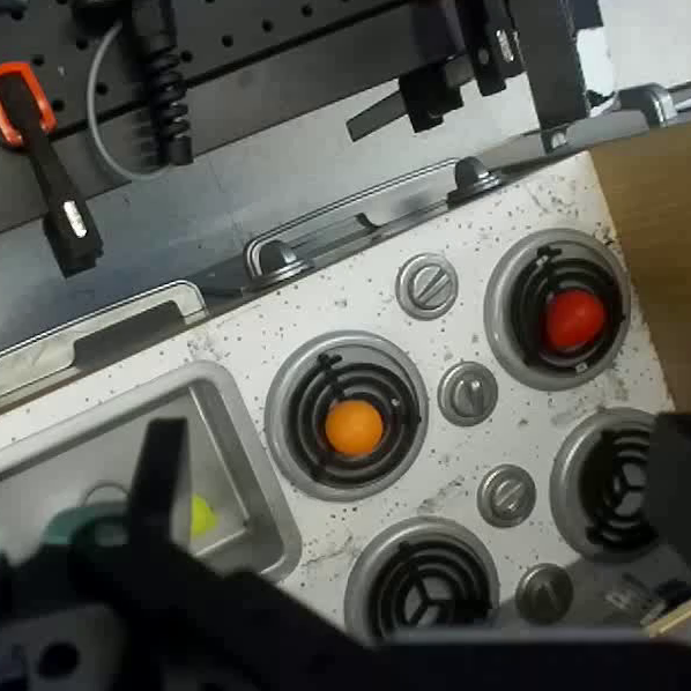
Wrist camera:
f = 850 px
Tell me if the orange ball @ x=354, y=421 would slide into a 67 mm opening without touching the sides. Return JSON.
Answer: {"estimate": true}
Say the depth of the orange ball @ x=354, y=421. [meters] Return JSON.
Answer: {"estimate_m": 0.613}
